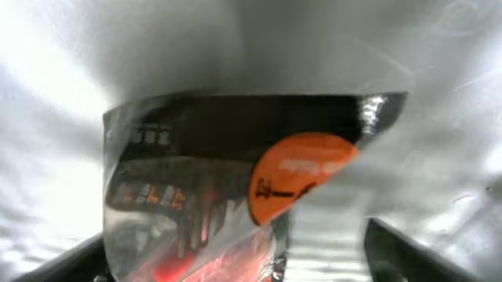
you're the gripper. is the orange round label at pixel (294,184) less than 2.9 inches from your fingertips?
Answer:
Yes
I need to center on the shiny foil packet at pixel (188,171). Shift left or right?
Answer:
Left
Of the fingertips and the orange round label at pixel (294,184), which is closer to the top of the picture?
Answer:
The orange round label at pixel (294,184)
